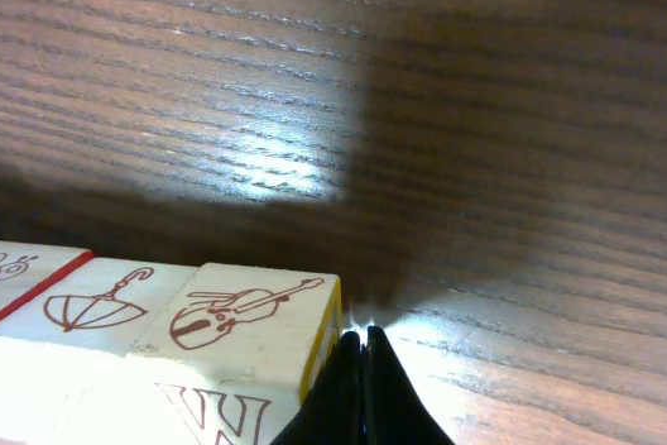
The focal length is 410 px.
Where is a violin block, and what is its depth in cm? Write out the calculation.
Location: (228, 354)
Edge pixels: (132, 346), (322, 364)
Apparent span = √((322 − 132)² + (364 − 346)²) = 191 px
Physical span ≈ 3.5 cm
Distance from the camera = focal length × physical span ÷ apparent span = 410 × 3.5 ÷ 191 = 7.5 cm
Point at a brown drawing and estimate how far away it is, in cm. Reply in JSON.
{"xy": [206, 320], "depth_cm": 8.1}
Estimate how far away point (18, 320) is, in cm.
8.1
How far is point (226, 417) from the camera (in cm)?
7.2
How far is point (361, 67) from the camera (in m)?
0.08
